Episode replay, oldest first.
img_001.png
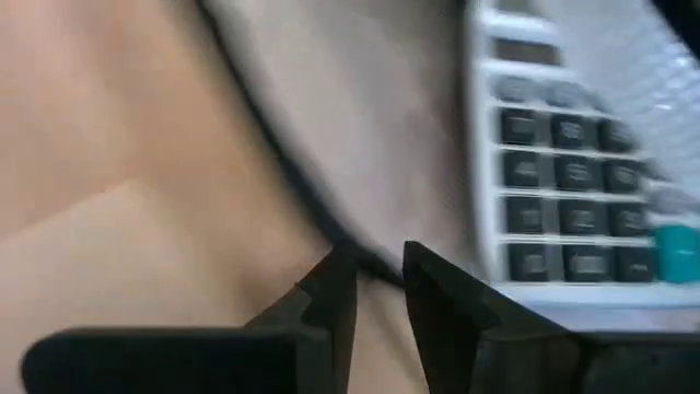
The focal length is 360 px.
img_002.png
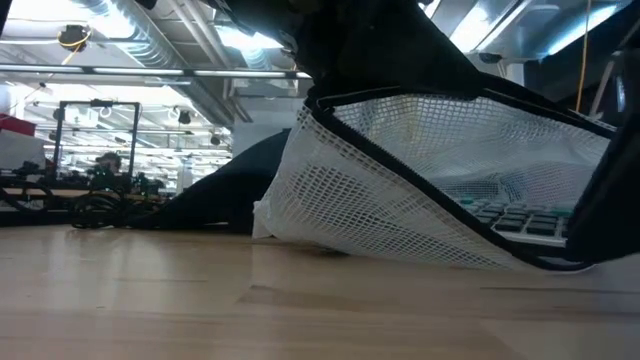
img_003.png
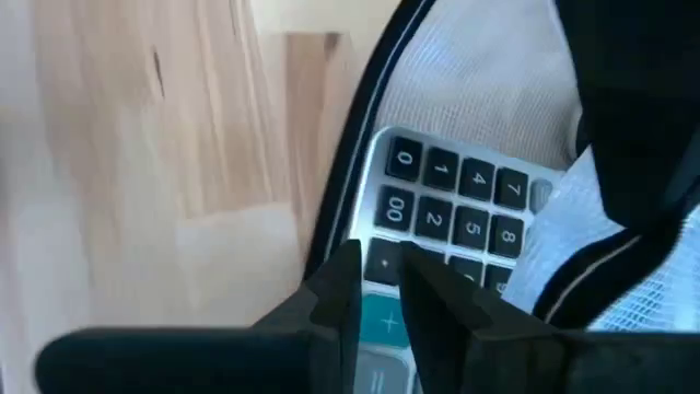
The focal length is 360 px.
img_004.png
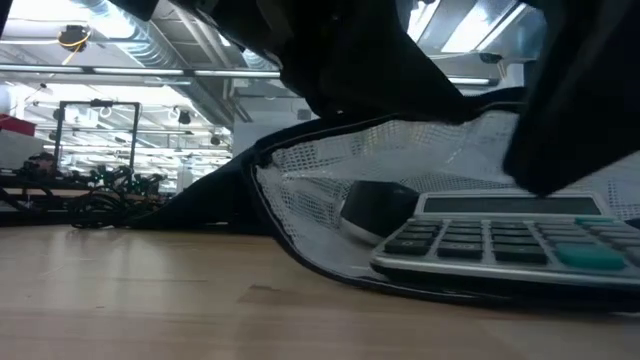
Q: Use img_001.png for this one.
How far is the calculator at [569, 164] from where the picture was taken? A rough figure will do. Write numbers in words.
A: thirteen centimetres
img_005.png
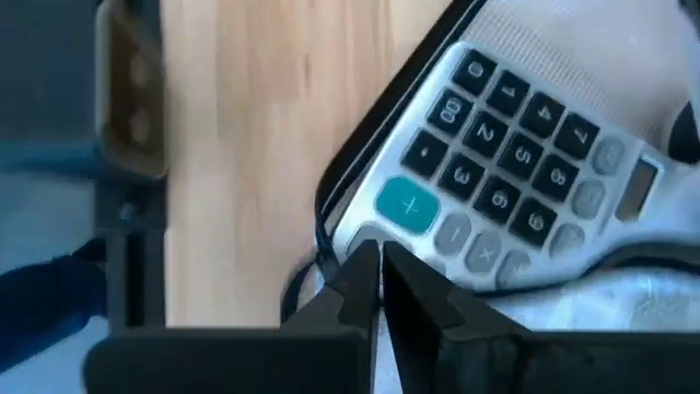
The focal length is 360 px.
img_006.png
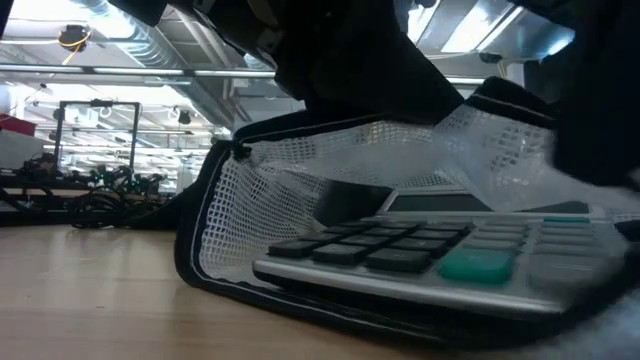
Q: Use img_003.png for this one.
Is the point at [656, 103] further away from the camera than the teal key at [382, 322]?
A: nope
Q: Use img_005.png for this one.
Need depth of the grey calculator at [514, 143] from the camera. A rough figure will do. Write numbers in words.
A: fourteen centimetres
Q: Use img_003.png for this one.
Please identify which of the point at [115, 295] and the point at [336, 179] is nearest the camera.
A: the point at [115, 295]
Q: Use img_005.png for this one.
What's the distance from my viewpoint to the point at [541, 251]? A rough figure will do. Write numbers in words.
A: fourteen centimetres
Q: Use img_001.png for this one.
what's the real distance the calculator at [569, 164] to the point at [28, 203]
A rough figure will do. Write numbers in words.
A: seventeen centimetres
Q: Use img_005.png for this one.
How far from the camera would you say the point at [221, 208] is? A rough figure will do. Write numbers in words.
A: fourteen centimetres
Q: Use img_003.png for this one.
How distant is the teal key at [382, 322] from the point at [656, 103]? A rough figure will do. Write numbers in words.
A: ten centimetres
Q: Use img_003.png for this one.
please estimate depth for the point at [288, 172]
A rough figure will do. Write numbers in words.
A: fourteen centimetres
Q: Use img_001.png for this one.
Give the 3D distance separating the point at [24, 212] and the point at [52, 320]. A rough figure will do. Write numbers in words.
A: three centimetres
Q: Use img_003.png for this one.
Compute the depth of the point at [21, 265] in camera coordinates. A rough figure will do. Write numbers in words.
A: ten centimetres
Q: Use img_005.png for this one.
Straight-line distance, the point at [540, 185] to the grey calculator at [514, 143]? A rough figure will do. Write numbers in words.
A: two centimetres
